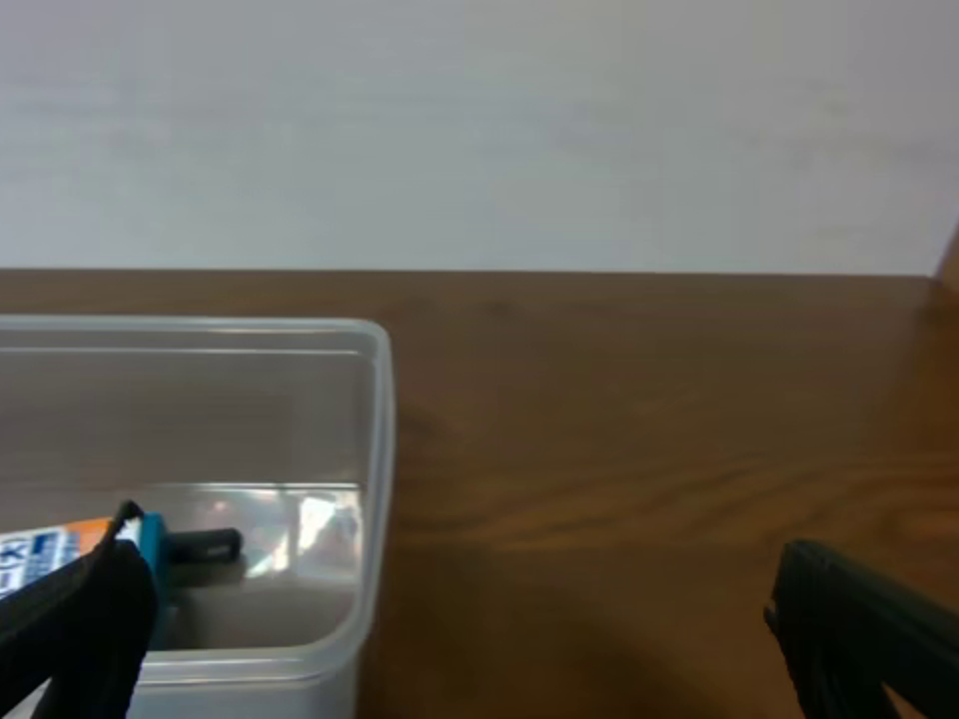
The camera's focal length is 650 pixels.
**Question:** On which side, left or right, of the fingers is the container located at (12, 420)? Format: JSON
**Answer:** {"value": "left"}

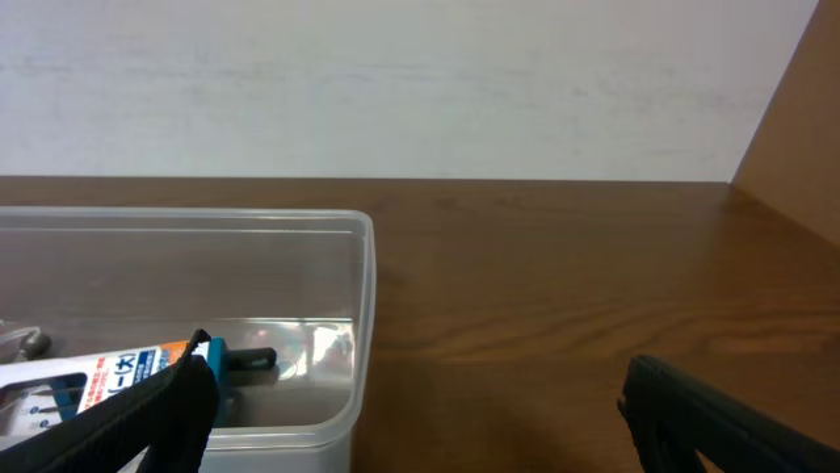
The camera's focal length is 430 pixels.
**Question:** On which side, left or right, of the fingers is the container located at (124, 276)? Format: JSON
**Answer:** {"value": "left"}

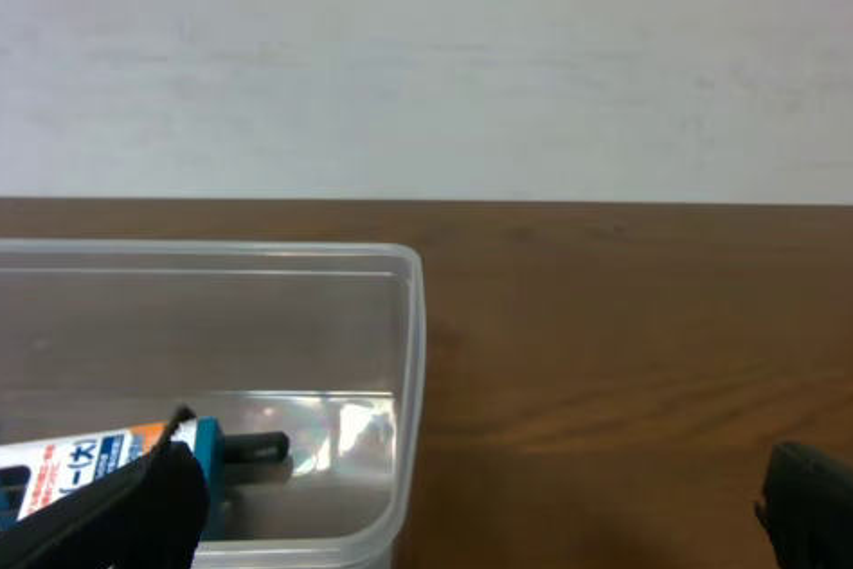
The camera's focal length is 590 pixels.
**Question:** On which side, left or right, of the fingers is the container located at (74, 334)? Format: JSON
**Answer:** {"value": "left"}

